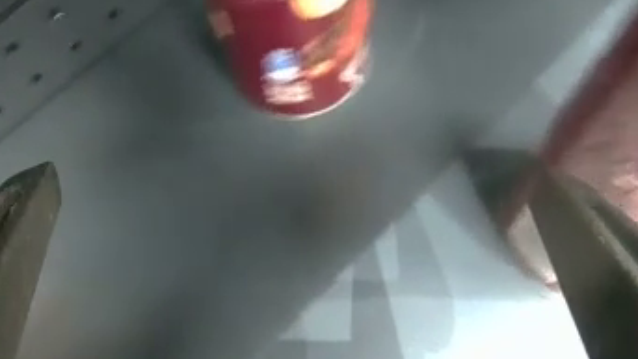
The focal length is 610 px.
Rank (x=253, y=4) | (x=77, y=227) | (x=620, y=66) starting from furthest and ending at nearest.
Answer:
(x=77, y=227), (x=253, y=4), (x=620, y=66)

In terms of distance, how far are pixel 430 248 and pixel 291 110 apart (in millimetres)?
86

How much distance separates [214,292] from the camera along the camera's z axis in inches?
9.77

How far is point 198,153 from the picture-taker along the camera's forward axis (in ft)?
0.91

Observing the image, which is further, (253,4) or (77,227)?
(77,227)

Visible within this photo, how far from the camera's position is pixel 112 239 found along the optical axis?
0.850 ft

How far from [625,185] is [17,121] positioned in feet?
0.84

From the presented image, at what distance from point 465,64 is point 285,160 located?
3.72 inches

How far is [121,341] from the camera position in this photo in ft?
0.79

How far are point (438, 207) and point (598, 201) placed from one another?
0.483 feet

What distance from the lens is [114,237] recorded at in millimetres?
260

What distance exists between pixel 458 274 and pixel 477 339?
0.03 meters

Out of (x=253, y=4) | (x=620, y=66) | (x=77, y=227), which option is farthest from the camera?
(x=77, y=227)

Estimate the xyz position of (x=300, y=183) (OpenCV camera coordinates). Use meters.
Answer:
(-0.009, 0.002, 0.268)

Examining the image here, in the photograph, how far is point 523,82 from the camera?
0.948 ft

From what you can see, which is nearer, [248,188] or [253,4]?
[253,4]

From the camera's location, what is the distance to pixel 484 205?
0.26 metres

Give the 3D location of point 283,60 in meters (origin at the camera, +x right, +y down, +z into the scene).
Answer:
(-0.015, -0.046, 0.240)

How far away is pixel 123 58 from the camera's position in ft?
0.98

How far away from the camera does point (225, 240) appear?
0.846 feet

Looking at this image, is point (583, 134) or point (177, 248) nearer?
point (583, 134)

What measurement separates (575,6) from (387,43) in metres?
0.09

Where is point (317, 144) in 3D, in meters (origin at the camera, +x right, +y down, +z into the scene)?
(-0.002, -0.016, 0.276)
